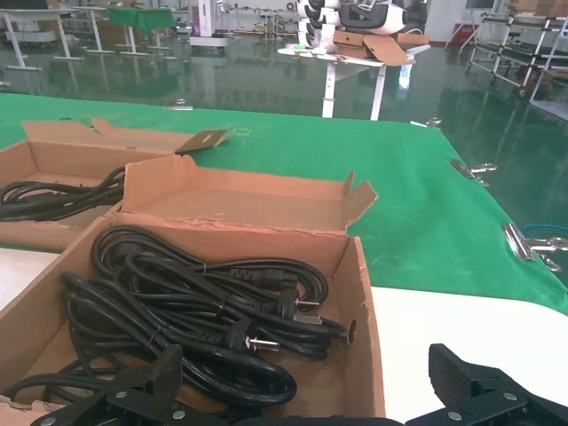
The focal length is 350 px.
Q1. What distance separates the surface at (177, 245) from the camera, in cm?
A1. 34.8 cm

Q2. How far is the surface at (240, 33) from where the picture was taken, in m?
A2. 5.224 m

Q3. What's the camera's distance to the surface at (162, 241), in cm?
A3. 32.1 cm

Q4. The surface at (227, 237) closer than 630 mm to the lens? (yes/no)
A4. yes

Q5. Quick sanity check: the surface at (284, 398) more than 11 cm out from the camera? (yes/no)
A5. yes

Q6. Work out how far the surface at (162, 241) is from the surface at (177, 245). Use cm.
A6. 2.8 cm

